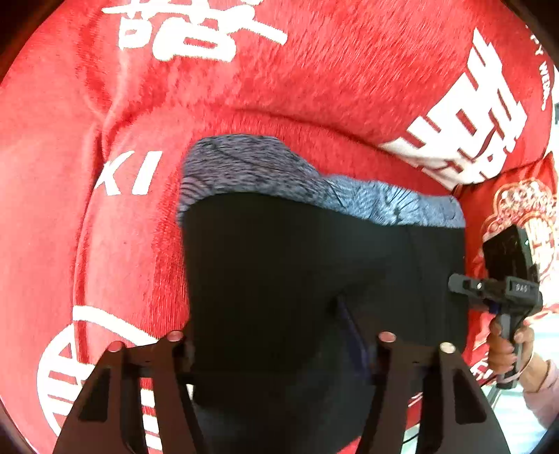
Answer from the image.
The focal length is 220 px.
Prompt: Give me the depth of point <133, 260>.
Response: 14.9 cm

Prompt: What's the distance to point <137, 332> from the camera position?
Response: 13.0 cm

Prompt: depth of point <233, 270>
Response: 11.7 cm

